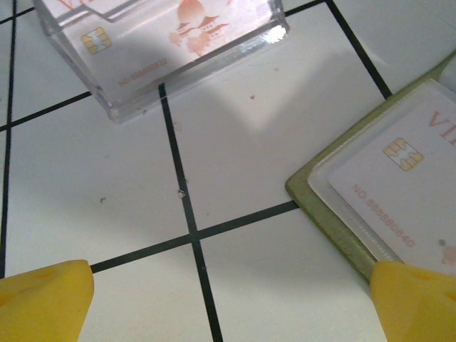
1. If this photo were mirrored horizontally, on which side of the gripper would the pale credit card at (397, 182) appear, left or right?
left
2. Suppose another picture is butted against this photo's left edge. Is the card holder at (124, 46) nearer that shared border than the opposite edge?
yes
